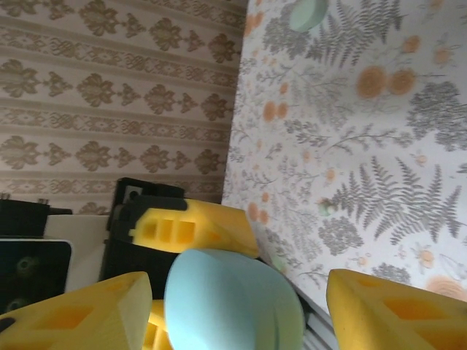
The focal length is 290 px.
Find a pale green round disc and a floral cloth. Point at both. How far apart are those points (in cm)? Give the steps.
Pale green round disc: pixel (309, 12), depth ≈ 41.4 cm
Floral cloth: pixel (346, 175), depth ≈ 38.2 cm
Difference across the image ≈ 24.2 cm
Depth difference = 41.4 - 38.2 = 3.2 cm
Straight-line distance = √(difference across the image² + depth difference²) = √(24.2² + 3.2²) = 24.4 cm
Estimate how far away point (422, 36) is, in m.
0.297
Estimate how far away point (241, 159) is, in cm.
63.4
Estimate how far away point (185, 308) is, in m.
0.102
